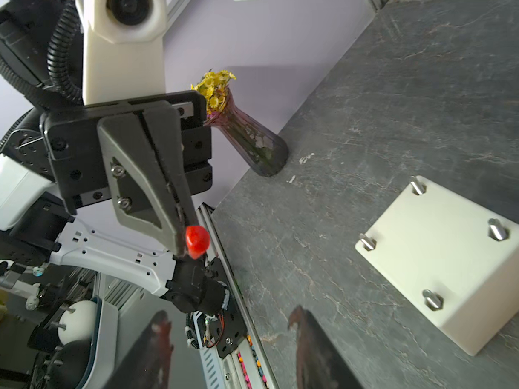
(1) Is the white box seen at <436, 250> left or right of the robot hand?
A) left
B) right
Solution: B) right
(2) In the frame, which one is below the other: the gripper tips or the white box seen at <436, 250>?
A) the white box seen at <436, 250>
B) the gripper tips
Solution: B) the gripper tips
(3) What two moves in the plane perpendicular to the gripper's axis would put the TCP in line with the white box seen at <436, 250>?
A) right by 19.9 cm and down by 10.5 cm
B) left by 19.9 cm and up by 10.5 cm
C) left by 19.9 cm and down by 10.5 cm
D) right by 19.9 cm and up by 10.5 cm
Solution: A) right by 19.9 cm and down by 10.5 cm
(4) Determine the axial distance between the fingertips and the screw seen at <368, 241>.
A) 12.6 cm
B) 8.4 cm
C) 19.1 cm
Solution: C) 19.1 cm
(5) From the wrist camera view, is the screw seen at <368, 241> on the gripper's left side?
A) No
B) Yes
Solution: A) No
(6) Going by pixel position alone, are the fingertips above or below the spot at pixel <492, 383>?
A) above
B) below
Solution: A) above
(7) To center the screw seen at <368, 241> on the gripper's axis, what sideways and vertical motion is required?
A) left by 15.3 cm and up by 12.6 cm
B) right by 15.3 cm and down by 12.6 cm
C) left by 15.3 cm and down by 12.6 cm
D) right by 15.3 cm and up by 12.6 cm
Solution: B) right by 15.3 cm and down by 12.6 cm
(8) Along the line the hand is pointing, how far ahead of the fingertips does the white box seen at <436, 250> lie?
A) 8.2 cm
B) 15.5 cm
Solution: B) 15.5 cm
